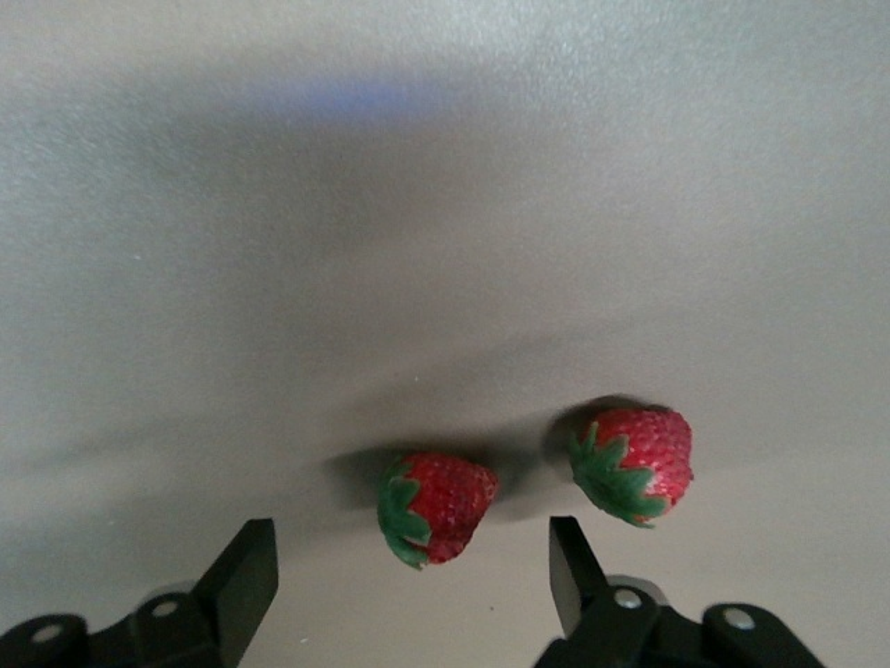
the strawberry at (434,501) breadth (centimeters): 2.9
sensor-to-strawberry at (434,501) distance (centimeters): 14.4
